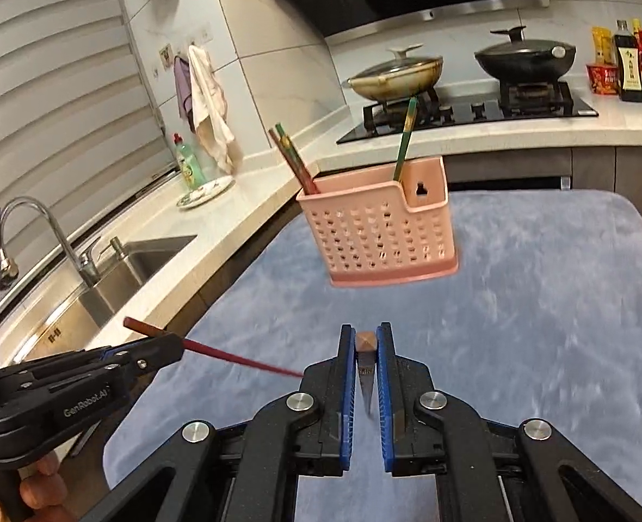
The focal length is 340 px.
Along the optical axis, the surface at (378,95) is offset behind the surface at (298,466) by 34.1 in.
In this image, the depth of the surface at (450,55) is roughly 41.5 in.
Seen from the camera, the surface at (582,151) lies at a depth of 22.7 in.
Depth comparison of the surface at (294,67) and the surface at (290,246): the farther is the surface at (294,67).
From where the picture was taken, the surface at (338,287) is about 19.4 in away.
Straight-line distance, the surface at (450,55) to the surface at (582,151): 28.7 in.
